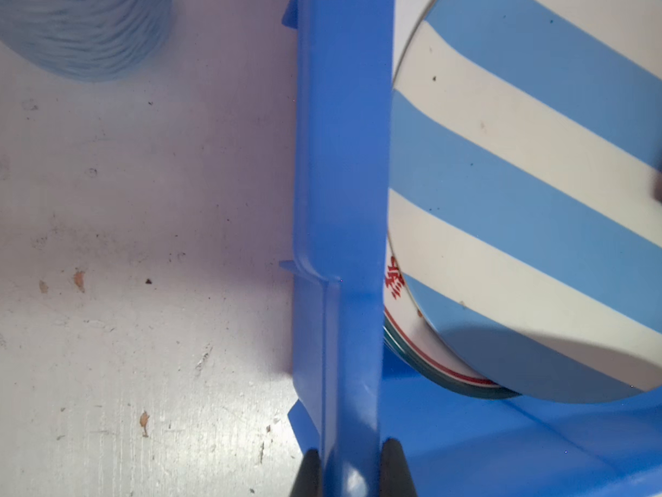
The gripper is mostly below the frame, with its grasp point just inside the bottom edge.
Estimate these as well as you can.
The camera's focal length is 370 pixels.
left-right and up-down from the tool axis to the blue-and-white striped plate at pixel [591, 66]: 11.8 cm right; 8.9 cm up
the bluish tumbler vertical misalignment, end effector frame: 10.1 cm up
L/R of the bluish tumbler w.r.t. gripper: left
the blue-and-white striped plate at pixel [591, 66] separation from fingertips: 18.9 cm
